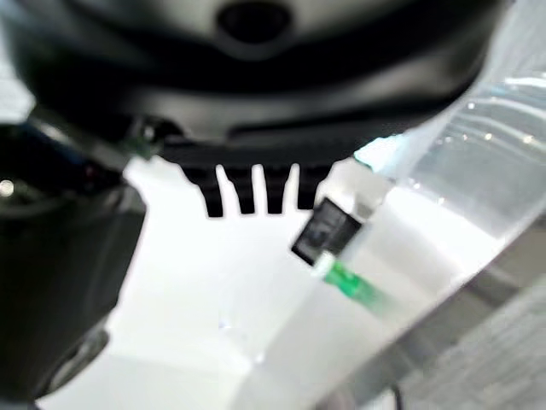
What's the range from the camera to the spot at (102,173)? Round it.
8 centimetres

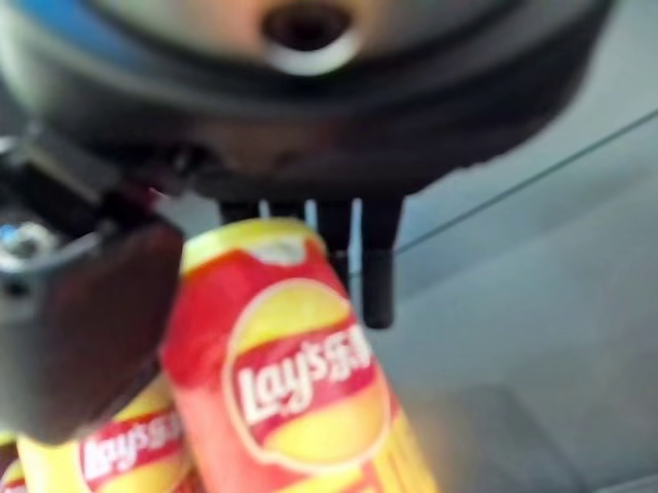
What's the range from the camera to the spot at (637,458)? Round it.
21 centimetres

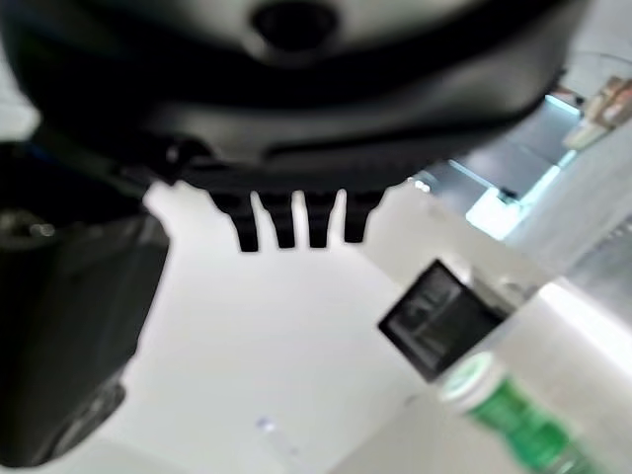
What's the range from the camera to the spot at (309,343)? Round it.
107 centimetres

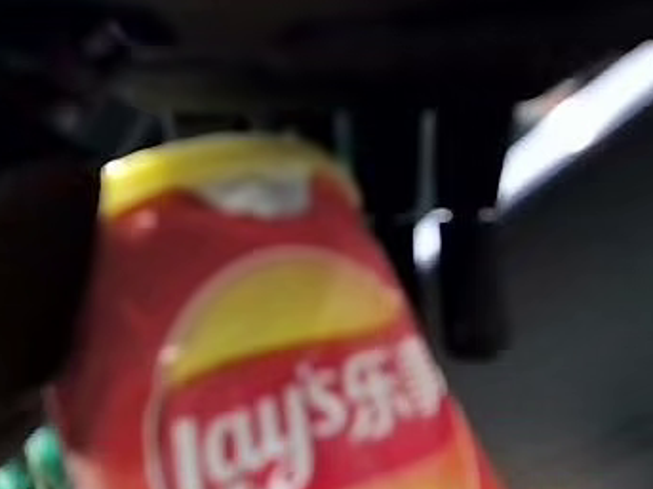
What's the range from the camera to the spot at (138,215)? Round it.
9 centimetres

